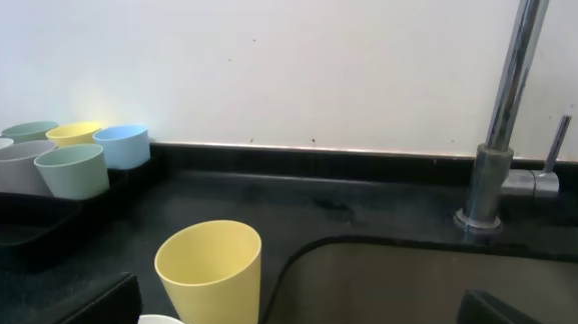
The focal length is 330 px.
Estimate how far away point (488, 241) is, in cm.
37.6
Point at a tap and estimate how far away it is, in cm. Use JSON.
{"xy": [477, 219], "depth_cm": 39.4}
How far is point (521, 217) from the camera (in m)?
0.416
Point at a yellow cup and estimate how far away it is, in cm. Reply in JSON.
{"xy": [207, 258], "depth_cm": 28.1}
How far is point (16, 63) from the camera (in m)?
0.554
